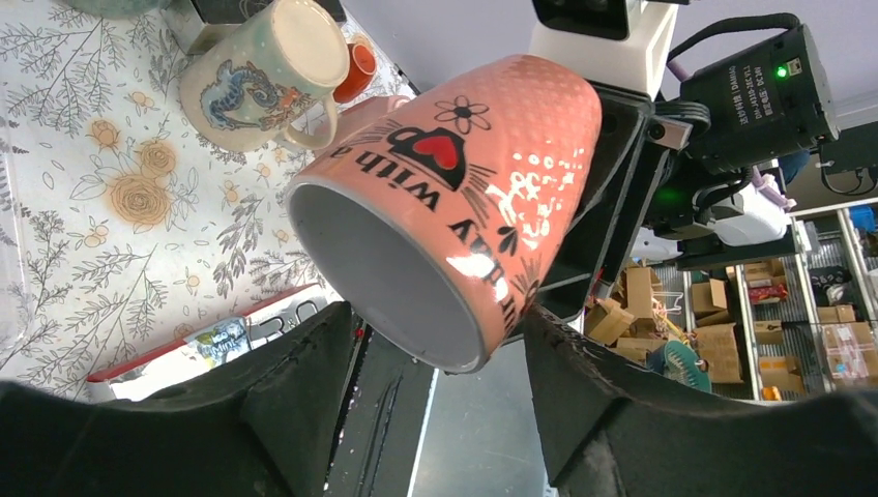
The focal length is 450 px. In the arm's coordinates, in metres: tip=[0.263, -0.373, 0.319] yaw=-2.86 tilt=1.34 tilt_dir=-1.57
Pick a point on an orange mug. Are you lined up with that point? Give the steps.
Orange mug: at (431, 207)
Going straight down, the gripper lands at: (147, 360)
Offset right in the image ≈ -0.049 m (measured in the arm's xy plane; from this camera angle, the point appears right of the landing spot)
Offset up in the image ≈ 0.008 m
Image right, in the arm's axes = (cos(yaw), sin(yaw)) = (cos(-2.86), sin(-2.86)) = (-0.961, -0.278)
Image up, in the arm's axes = (-sin(yaw), cos(yaw)) = (0.278, -0.961)
Move = offset right × image right + offset up × image up = -0.049 × (-0.961, -0.278) + 0.008 × (0.278, -0.961) = (0.049, 0.006) m
New position = tip + move = (0.263, -0.373) + (0.049, 0.006) = (0.312, -0.367) m
Distance to move = √(0.049² + 0.006²) = 0.049 m
Lined up (within 0.02 m)? 0.049 ≥ 0.02, so no
